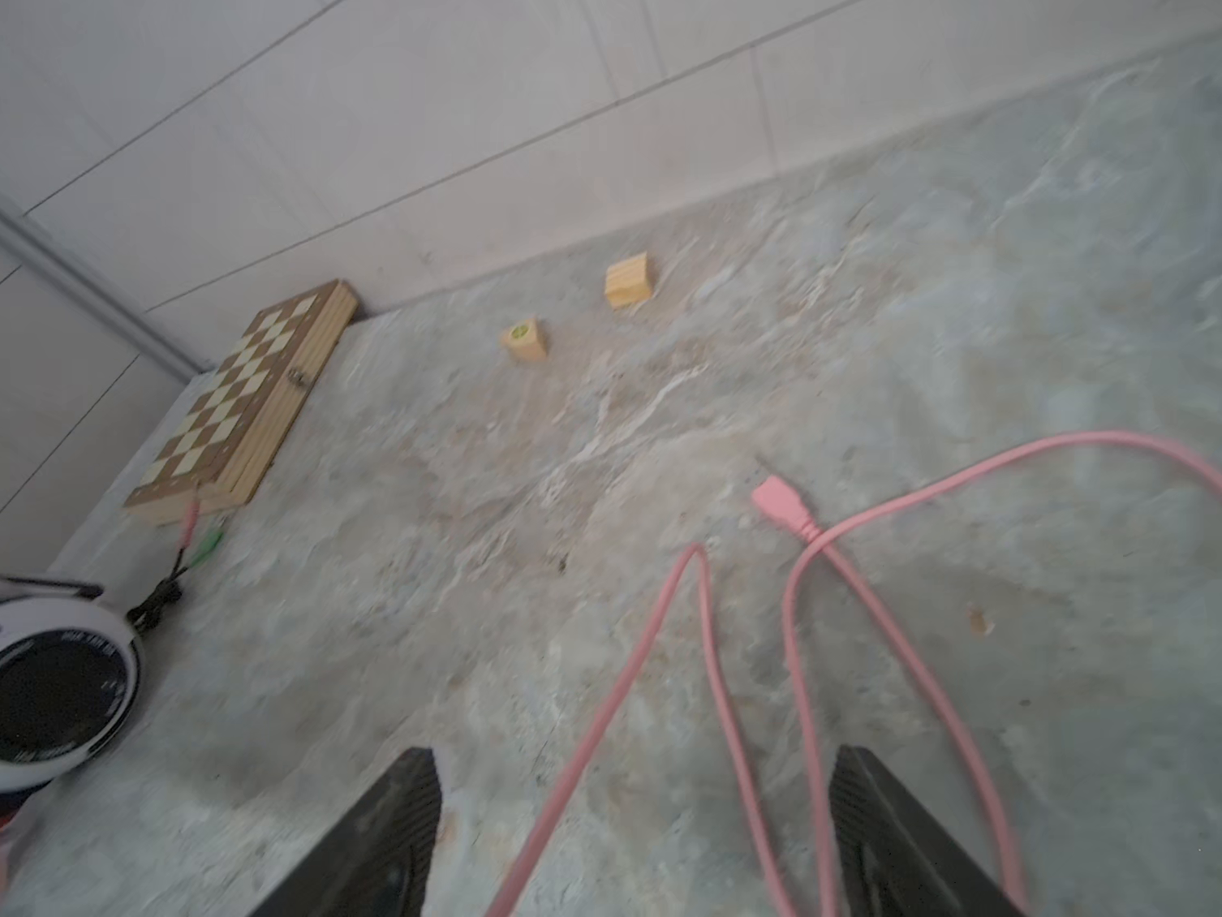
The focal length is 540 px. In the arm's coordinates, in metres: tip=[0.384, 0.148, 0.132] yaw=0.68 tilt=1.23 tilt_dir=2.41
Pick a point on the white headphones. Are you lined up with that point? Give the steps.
White headphones: pixel (23, 695)
Going straight down, the gripper lands at: (774, 873)
Error right in the image ≈ -0.379 m
Error up in the image ≈ 0.090 m
Image right, in the arm's axes = (cos(yaw), sin(yaw)) = (cos(0.68), sin(0.68)) = (0.778, 0.629)
Image up, in the arm's axes = (-sin(yaw), cos(yaw)) = (-0.629, 0.778)
Move = error right * image right + error up * image up = -0.379 * (0.778, 0.629) + 0.090 * (-0.629, 0.778) = (-0.351, -0.168) m
Target = tip + move = (0.384, 0.148) + (-0.351, -0.168) = (0.033, -0.020) m
Length of the move = sqrt((-0.351)^2 + (-0.168)^2) = 0.389 m
Lined up (within 0.02 m)? 0.389 >= 0.02, so no
